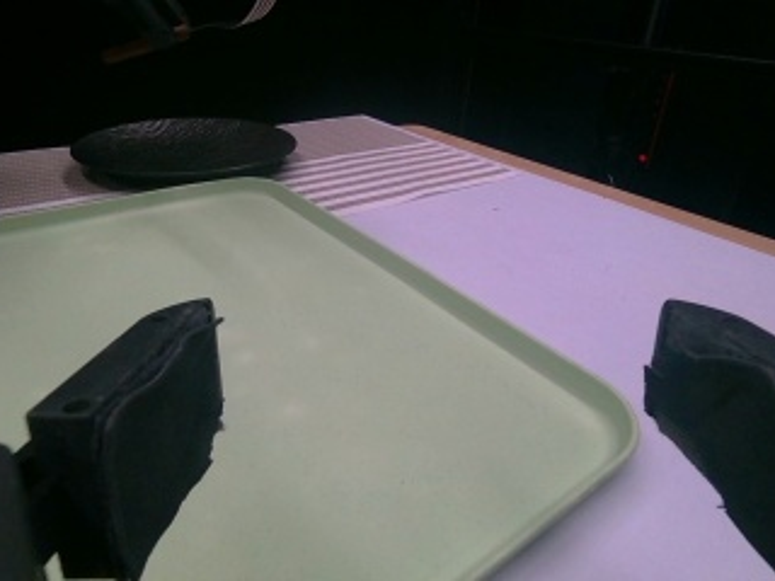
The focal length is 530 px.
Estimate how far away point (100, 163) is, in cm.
47.9
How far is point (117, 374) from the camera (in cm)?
6.9
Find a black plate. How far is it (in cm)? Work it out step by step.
Location: (182, 148)
Opposite edges: (71, 156), (296, 143)
Apparent size = √((296 − 71)² + (156 − 143)²) = 225 px
True size ≈ 20.8 cm
Distance from the camera = focal length × true size / apparent size = 530 × 20.8 / 225 = 49.0 cm
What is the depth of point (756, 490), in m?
0.07
